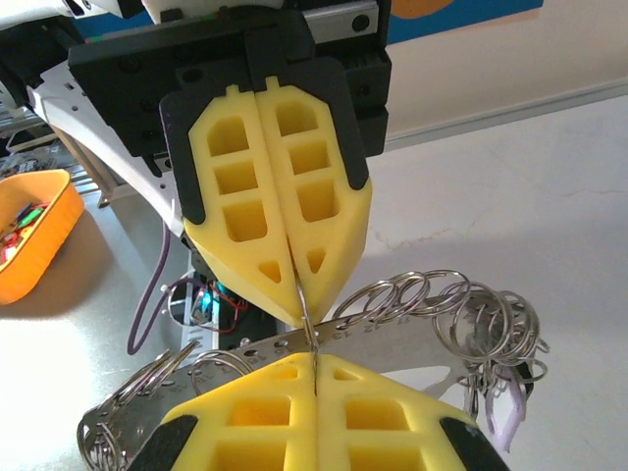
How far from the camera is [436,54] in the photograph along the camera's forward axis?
0.642 metres

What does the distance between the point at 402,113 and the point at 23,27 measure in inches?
22.42

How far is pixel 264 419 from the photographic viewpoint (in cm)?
7.3

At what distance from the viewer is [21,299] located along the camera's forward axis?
562 millimetres

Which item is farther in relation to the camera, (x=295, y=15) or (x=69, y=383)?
(x=69, y=383)

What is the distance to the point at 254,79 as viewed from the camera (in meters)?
0.109

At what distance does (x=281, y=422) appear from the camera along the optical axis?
7.3 cm

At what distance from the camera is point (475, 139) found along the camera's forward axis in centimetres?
62.2

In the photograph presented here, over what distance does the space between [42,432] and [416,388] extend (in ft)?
1.340

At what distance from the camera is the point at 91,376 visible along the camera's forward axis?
1.503 ft

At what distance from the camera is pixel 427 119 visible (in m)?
0.736

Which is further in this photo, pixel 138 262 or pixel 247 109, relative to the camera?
pixel 138 262

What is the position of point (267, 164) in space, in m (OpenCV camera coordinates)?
(-0.012, -0.019, 0.102)

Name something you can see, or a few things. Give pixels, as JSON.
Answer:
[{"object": "pale tag", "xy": [500, 417]}, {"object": "orange bin", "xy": [30, 226]}, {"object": "metal strip", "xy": [392, 342]}, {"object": "keyring", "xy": [309, 324]}]

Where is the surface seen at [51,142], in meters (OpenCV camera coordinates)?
(-0.574, -0.204, 0.841)

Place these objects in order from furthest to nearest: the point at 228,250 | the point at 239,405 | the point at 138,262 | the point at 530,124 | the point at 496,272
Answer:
the point at 530,124 > the point at 138,262 > the point at 496,272 > the point at 228,250 > the point at 239,405

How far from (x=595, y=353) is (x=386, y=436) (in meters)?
0.422

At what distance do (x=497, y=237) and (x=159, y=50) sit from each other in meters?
0.471
